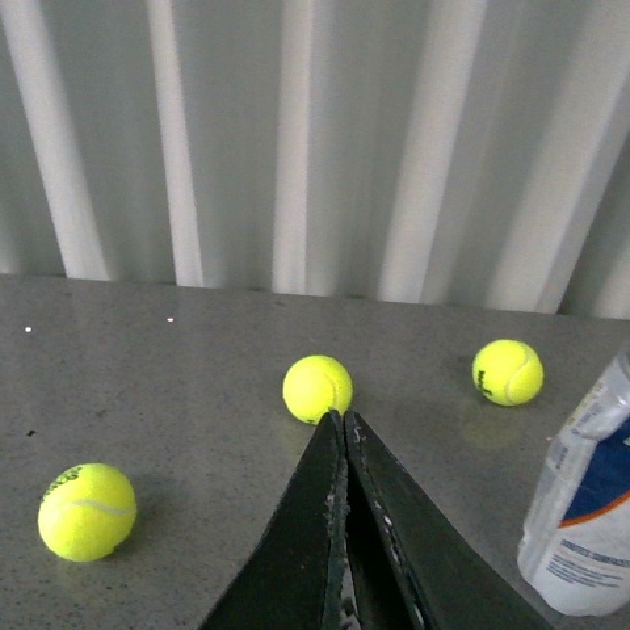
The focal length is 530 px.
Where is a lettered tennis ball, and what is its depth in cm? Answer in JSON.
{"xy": [89, 508], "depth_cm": 36.2}
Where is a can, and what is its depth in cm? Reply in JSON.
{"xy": [620, 495], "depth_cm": 30.5}
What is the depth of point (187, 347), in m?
0.62
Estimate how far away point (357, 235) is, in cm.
68.5
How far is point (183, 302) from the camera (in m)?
0.71
